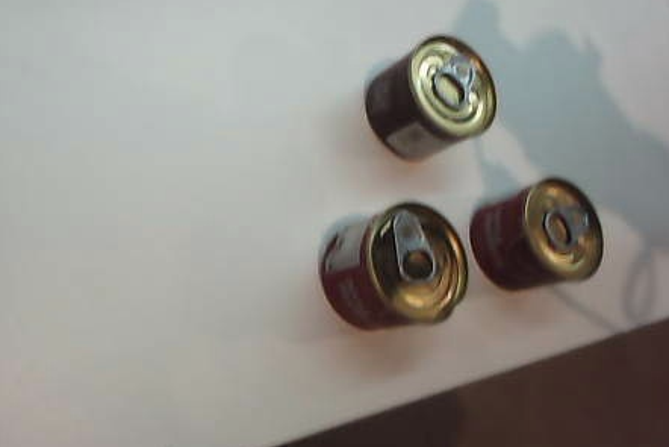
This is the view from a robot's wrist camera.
The real width of the can @ column 432, row 100 is roughly six centimetres.
